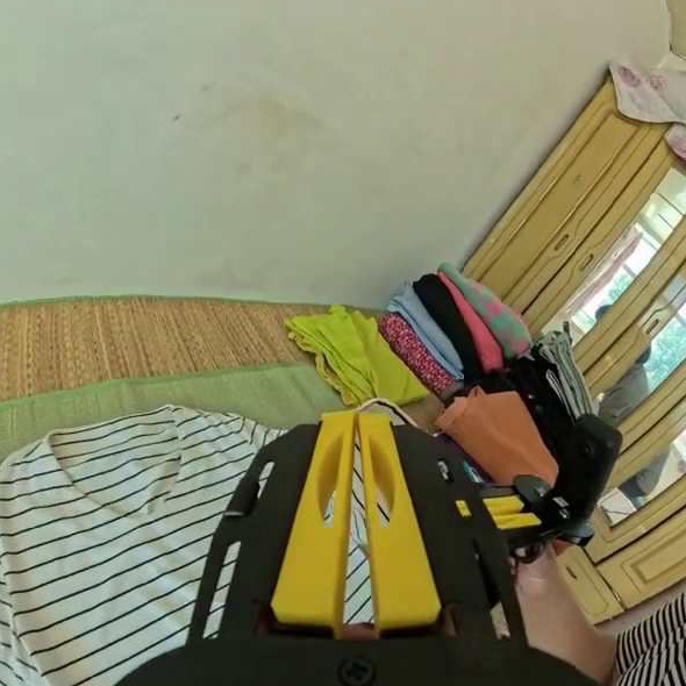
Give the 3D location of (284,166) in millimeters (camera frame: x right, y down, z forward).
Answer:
(-149, -459, 798)

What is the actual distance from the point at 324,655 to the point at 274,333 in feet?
3.092

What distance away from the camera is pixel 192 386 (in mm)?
639

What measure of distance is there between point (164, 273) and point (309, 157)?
47.4 cm

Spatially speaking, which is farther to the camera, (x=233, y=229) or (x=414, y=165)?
(x=414, y=165)

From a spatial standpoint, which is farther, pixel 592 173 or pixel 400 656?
pixel 592 173

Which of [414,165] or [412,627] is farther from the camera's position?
[414,165]

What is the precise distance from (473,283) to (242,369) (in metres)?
0.911

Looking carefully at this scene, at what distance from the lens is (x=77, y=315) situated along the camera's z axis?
23.87 inches

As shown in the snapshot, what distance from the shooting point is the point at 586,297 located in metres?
1.343

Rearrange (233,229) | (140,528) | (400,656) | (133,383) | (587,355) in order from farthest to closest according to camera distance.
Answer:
(587,355)
(233,229)
(133,383)
(140,528)
(400,656)

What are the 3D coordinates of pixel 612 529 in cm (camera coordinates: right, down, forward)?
(138.1, 84.5, 111.5)

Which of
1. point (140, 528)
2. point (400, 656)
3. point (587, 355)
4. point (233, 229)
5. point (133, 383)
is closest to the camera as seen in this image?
point (400, 656)

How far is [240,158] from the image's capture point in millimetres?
714

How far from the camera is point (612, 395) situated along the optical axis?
49.43 inches

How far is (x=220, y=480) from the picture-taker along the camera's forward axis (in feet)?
1.616

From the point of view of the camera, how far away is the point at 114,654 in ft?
0.686

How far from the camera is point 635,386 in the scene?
118.3 centimetres

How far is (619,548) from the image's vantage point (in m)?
1.069

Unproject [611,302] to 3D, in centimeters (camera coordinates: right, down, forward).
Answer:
(125.6, -27.2, 126.6)

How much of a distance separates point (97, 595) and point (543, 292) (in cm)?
182.0

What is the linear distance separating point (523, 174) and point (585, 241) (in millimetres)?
438

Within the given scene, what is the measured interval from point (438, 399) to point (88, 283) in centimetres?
112.5
